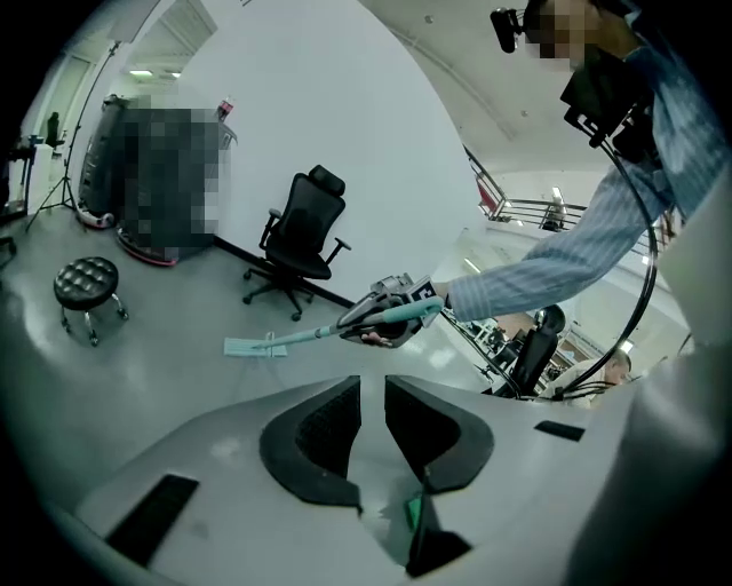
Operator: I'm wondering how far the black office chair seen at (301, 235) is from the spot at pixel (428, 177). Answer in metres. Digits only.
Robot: 1.4
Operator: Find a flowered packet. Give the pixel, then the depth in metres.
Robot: not in this picture
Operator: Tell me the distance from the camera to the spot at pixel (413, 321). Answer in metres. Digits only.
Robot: 0.3
